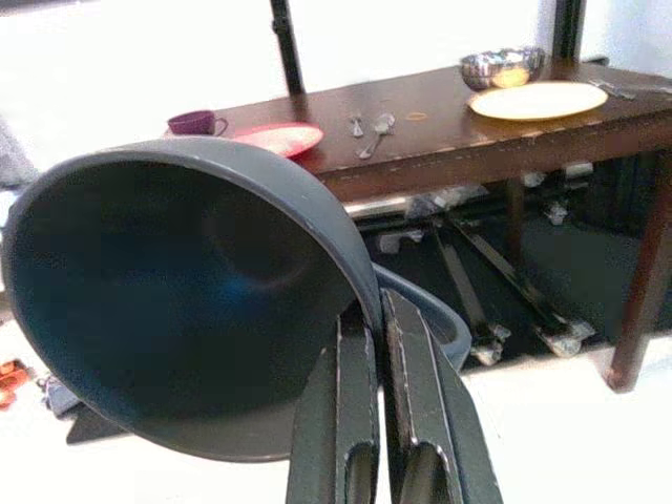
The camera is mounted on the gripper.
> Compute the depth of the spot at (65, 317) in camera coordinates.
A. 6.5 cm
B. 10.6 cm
B
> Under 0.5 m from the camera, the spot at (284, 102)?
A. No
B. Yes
A
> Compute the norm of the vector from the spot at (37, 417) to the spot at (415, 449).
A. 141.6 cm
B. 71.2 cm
A
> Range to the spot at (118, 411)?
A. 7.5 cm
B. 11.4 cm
B
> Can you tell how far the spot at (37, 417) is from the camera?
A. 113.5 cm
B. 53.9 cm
A
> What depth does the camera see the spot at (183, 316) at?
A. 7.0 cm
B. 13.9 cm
B
